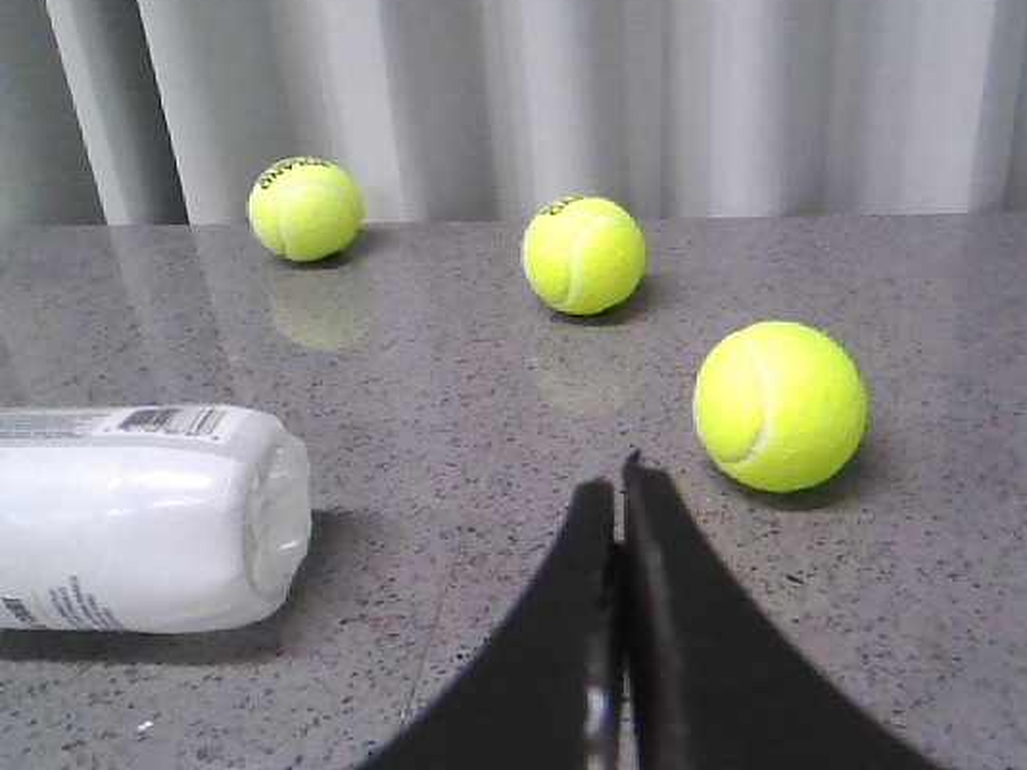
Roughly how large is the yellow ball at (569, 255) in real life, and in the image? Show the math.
Real span ≈ 6.8 cm
Opposite edges: (523, 255), (645, 255)
Apparent span = 645 - 523 = 122 px
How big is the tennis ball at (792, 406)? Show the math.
Real span ≈ 6.7 cm
Opposite edges: (693, 406), (866, 406)
Apparent span = 866 - 693 = 173 px
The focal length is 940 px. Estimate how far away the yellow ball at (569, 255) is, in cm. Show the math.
Distance from the camera = focal length · real span / apparent span = 940 · 6.8 / 122 = 52.4 cm
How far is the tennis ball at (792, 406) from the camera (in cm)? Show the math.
Distance from the camera = focal length · real span / apparent span = 940 · 6.7 / 173 = 36.4 cm
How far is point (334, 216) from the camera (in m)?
0.605
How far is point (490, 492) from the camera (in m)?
0.389
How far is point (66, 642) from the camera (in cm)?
32.2
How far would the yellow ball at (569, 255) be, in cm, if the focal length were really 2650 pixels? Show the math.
Distance from the camera = focal length · real span / apparent span = 2650 · 6.8 / 122 = 147.7 cm
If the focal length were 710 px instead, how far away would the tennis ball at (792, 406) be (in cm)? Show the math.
Distance from the camera = focal length · real span / apparent span = 710 · 6.7 / 173 = 27.5 cm
